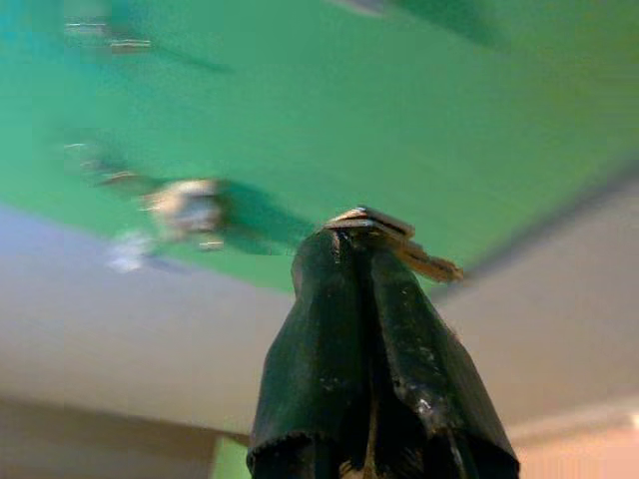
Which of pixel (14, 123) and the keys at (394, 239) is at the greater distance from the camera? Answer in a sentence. I think pixel (14, 123).
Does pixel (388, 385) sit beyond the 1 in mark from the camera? yes
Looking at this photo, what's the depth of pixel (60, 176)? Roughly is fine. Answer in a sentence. Its depth is about 9 in.
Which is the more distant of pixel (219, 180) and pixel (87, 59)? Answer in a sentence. I'd go with pixel (219, 180).
